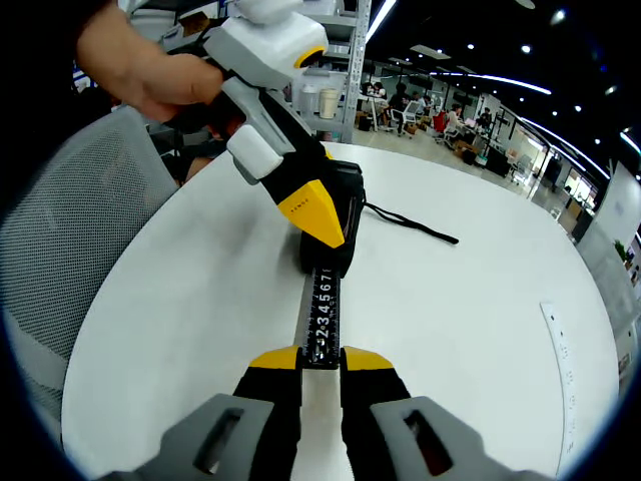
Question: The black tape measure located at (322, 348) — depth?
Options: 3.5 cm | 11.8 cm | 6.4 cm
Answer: 11.8 cm

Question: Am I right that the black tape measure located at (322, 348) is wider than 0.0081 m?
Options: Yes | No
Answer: Yes

